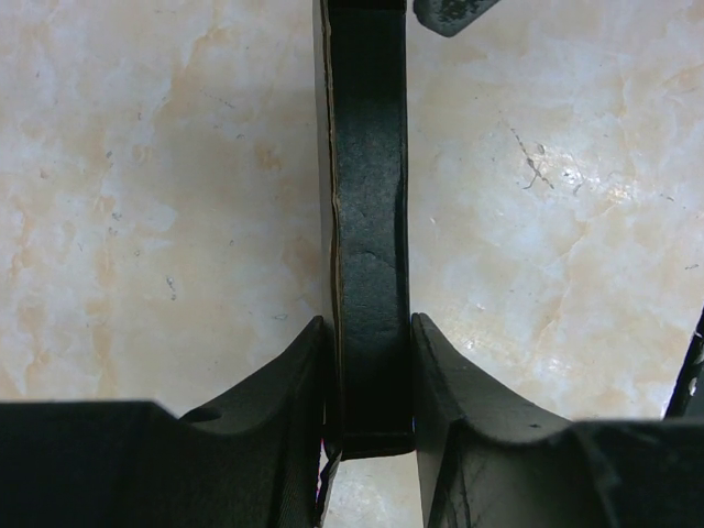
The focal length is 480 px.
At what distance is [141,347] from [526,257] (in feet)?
0.587

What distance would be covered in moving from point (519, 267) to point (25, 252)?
225 mm

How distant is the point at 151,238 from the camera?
21.9cm

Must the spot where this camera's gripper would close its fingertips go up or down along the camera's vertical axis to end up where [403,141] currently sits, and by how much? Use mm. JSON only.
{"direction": "up", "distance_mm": 53}

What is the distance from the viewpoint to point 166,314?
0.219 metres

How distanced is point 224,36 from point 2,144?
114 mm

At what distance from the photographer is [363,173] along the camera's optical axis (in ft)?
0.410

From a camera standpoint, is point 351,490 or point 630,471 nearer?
point 630,471

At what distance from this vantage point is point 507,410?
78mm

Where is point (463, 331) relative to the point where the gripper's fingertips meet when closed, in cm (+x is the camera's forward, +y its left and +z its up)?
(6.3, -4.4, -1.1)

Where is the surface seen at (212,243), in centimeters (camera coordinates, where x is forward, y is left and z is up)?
(21.8, 6.3, 0.9)

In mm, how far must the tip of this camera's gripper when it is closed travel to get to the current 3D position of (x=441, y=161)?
97

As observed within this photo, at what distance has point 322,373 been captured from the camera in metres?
0.124

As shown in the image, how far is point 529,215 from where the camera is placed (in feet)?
0.689

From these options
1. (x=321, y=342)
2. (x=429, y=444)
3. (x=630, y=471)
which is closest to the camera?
(x=630, y=471)

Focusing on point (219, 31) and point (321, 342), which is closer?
point (321, 342)

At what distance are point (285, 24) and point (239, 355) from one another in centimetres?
15.1

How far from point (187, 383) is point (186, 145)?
0.354ft

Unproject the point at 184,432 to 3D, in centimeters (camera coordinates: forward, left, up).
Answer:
(4.2, 1.5, -1.5)

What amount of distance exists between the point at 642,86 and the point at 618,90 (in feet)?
0.036

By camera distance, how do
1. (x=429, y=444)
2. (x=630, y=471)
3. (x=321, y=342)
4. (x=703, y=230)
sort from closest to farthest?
1. (x=630, y=471)
2. (x=429, y=444)
3. (x=321, y=342)
4. (x=703, y=230)

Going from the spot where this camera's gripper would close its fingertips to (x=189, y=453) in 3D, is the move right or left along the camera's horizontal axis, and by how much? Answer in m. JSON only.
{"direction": "left", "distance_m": 0.021}

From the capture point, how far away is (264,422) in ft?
0.227

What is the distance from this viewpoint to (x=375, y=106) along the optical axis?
0.125 meters

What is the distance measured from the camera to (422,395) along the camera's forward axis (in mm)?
110

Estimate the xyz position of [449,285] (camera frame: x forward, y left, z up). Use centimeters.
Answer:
(21.2, -4.4, -1.0)

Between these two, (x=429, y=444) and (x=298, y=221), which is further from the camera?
(x=298, y=221)
